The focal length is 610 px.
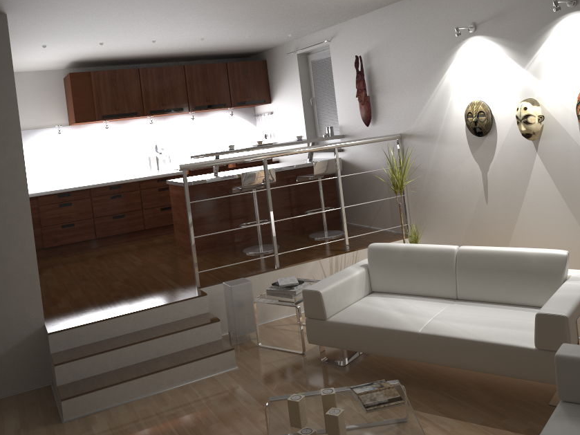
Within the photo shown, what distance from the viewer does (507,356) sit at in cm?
353

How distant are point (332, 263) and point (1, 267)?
9.28 ft

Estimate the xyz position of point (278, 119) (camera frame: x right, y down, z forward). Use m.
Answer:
(-0.16, -1.39, 8.53)

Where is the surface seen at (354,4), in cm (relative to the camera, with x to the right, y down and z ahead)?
(62, -203, 559)

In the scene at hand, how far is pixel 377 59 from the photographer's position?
620cm

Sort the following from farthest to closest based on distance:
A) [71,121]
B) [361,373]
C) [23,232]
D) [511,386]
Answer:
1. [71,121]
2. [23,232]
3. [361,373]
4. [511,386]

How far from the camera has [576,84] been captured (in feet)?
13.7

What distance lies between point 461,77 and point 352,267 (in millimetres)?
1931

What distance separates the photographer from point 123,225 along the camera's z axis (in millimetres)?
7872

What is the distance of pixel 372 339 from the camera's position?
4.08 meters

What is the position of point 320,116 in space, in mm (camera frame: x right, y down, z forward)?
(395, -1304, 7752)

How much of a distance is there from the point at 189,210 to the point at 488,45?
285 centimetres

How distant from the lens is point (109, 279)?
5958 millimetres

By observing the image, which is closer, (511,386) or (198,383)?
(511,386)

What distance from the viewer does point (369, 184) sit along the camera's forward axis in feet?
22.2

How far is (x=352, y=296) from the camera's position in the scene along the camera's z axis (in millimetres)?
4545

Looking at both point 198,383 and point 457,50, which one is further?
point 457,50

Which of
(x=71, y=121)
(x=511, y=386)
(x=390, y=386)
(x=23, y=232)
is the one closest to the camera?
(x=390, y=386)

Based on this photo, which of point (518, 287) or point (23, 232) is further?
point (23, 232)

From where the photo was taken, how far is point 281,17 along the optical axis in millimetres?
5860

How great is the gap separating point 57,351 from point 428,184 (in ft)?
11.6

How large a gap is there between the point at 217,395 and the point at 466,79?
10.5 feet

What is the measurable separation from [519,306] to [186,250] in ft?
12.5
